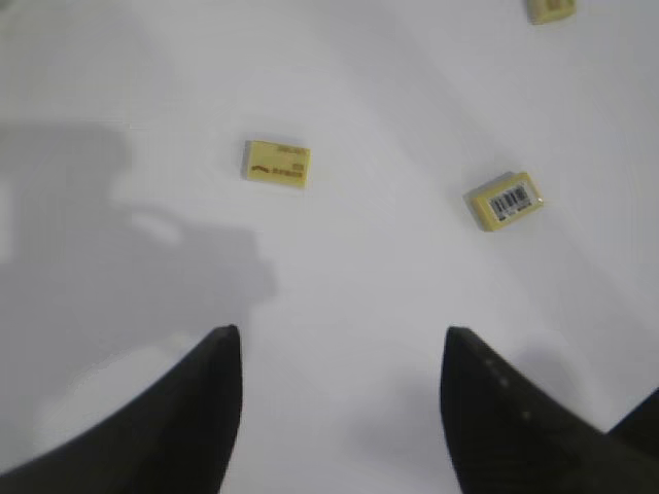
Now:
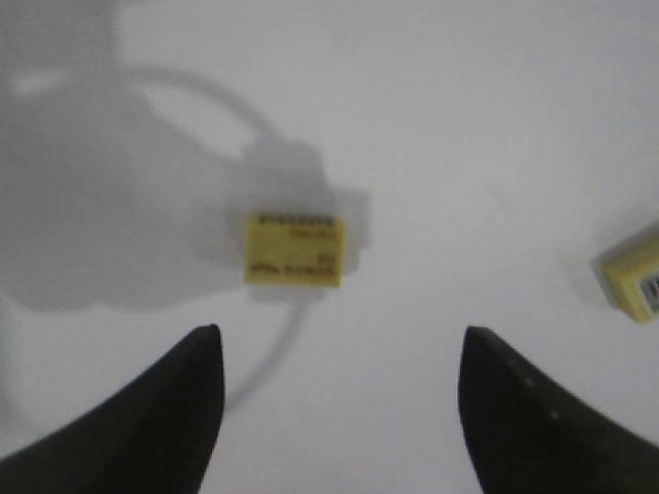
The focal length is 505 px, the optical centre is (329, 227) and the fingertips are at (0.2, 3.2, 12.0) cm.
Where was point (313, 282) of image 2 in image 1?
[289, 182]
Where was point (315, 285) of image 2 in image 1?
[290, 184]
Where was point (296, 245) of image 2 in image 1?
[280, 156]
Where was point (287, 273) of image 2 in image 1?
[274, 173]
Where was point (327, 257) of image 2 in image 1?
[298, 166]
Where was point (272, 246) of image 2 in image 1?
[265, 155]
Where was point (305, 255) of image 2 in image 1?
[285, 163]
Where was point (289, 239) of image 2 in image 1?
[277, 152]
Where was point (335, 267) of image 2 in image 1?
[302, 173]
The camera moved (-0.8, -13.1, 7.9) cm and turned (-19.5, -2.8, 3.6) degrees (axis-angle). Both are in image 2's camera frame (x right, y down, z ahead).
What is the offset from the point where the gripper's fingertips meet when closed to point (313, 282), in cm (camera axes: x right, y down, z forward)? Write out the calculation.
In image 1: (289, 182)
Lens distortion: small
Corrected for the turn = (289, 182) rotated by (19.5, 2.8, -3.6) degrees = (303, -1)
Shift in y = -1 - 282 = -283 px
Pixels from centre = -1 - 227 = -228 px
Depth = (focal length * move down - pixels from centre * move ahead) / shift = (505 * (-13.1) - (-228) * 7.9) / (-283) = (-6615.5 - (-1801.2)) / (-283) = -4814.3 / (-283) = 17.0 cm
Right of the camera = (x - centre x) * depth / focal length = (313 - 329) * 17.0 / 505 = -0.5 cm
Down from the camera = (y - centre y) * depth / focal length = (282 - 227) * 17.0 / 505 = 1.9 cm
From the fingertips = (right, down, depth) - fingertips = (-0.5, 1.9, 17.0) - (0.2, 3.2, 12.0) = (-0.7, -1.3, 5.0) cm
Between the fingers? no
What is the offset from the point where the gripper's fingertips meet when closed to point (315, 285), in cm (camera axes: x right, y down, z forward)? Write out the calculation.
In image 1: (290, 184)
Lens distortion: small
Corrected for the turn = (290, 184) rotated by (19.5, 2.8, -3.6) degrees = (304, 1)
Shift in y = 1 - 285 = -284 px
Pixels from centre = 1 - 227 = -226 px
Depth = (focal length * move down - pixels from centre * move ahead) / shift = (505 * (-13.1) - (-226) * 7.9) / (-284) = (-6615.5 - (-1785.4)) / (-284) = -4830.1 / (-284) = 17.0 cm
Right of the camera = (x - centre x) * depth / focal length = (315 - 329) * 17.0 / 505 = -0.5 cm
Down from the camera = (y - centre y) * depth / focal length = (285 - 227) * 17.0 / 505 = 2.0 cm
From the fingertips = (right, down, depth) - fingertips = (-0.5, 2.0, 17.0) - (0.2, 3.2, 12.0) = (-0.7, -1.2, 5.0) cm
Between the fingers? no
